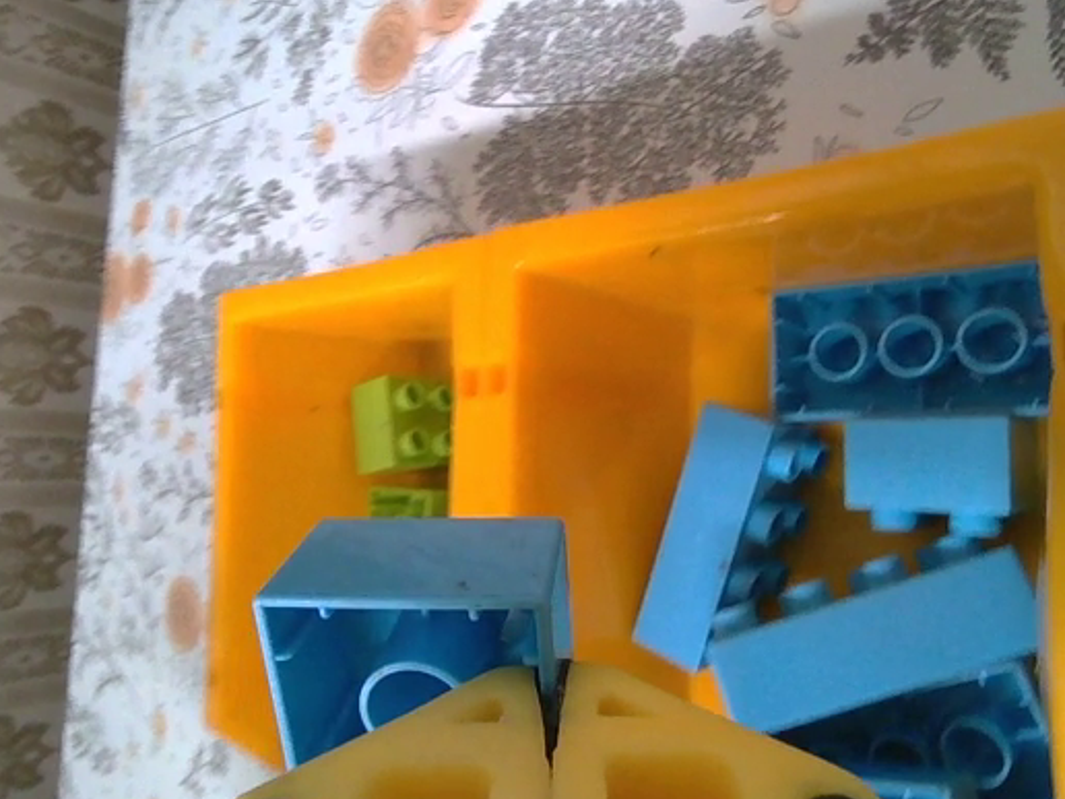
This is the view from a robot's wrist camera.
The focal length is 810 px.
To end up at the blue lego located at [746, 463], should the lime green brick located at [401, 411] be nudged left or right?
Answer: right
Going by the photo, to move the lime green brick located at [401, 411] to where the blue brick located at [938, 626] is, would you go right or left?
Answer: right
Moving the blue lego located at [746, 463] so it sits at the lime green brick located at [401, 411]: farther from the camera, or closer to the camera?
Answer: farther
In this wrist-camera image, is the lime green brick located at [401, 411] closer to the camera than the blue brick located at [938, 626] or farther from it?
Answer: farther
